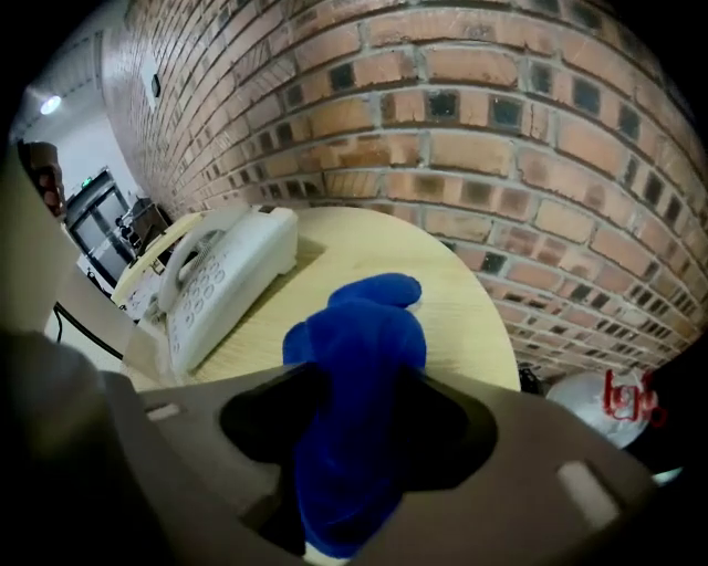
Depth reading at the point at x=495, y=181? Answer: about 6.9 inches
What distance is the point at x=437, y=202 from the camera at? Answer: about 9.6 inches
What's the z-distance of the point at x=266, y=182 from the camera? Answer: about 14.8 inches
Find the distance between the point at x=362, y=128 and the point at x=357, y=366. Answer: about 12.2 inches
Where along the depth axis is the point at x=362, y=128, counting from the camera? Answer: about 8.0 inches
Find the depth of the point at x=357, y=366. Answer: about 3.6 inches
